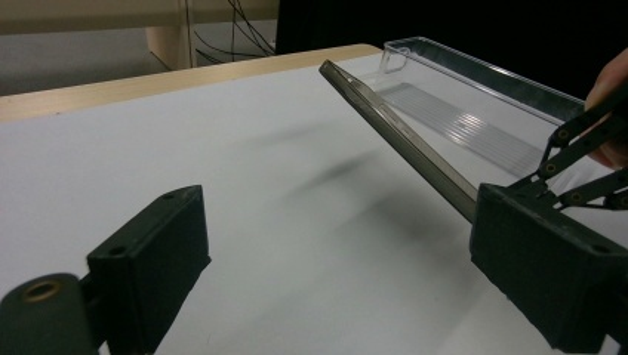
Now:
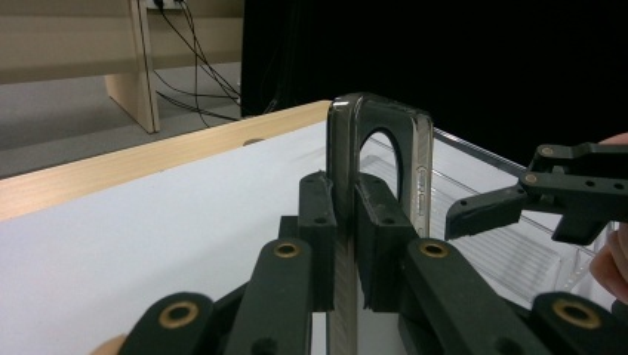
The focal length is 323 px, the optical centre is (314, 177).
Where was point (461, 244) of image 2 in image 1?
[479, 147]
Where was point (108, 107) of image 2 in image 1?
[149, 61]
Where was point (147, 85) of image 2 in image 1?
[187, 36]
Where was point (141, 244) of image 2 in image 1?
[228, 122]
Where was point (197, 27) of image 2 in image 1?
out of view
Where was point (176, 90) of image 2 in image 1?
[214, 49]
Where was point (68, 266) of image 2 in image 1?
[181, 129]
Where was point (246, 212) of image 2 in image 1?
[304, 111]
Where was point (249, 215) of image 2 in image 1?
[307, 113]
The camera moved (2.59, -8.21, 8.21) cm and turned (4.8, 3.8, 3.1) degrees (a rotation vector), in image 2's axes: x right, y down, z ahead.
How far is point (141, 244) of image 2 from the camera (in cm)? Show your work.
Match in image 1: (228, 122)
Lens distortion: small
Without the rotation = (228, 122) rotated by (-4.8, -3.8, -3.1) degrees = (203, 154)
Parallax in y = 154 − 244 = -90 px
Pixels from centre = 154 − 177 = -23 px
Depth = (focal length × move down − pixels from centre × move ahead) / parallax = (323 × (-8.21) − (-23) × 8.21) / (-90) = (-2651.83 − (-188.83)) / (-90) = -2463 / (-90) = 27.4 cm
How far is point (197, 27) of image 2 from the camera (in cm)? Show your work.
Match in image 1: out of view, so can't triangulate
Depth by eye ≈ 151.2 cm
